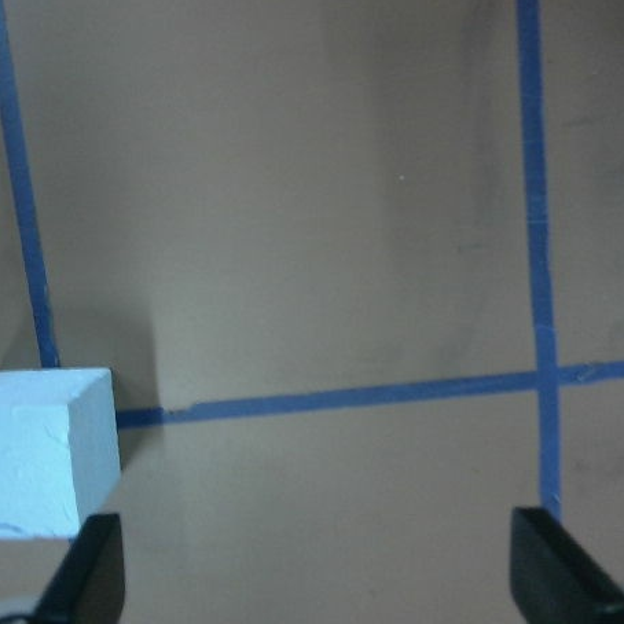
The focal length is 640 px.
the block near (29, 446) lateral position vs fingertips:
11.1 centimeters left
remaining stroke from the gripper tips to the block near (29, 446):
10.6 centimeters
